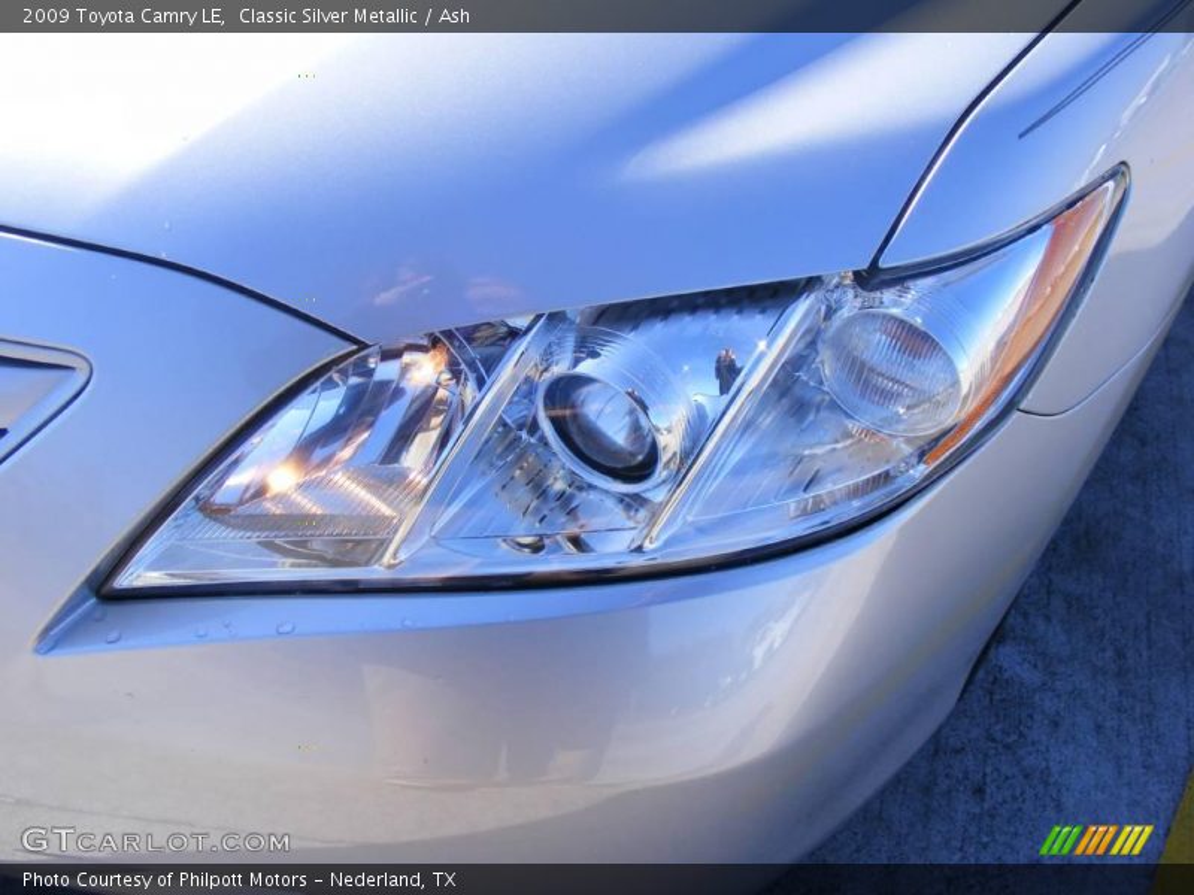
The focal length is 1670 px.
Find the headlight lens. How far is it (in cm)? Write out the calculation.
Location: (632, 427)
Endpoints: (117, 576), (1057, 322)
Apparent size = √((1057 − 117)² + (576 − 322)²) = 974 px
Real size ≈ 56.0 cm
Depth = focal length × real size / apparent size = 1670 × 56.0 / 974 = 96.0 cm
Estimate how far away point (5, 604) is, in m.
0.945
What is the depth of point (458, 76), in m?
1.009
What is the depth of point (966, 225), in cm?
96.5
